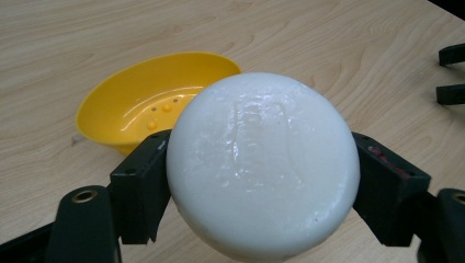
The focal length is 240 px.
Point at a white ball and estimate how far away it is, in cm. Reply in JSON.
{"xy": [262, 158], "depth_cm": 7.2}
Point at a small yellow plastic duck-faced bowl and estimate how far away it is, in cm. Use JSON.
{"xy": [131, 107], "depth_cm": 19.7}
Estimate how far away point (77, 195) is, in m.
0.064
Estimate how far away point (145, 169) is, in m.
0.068
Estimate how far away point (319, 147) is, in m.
0.074
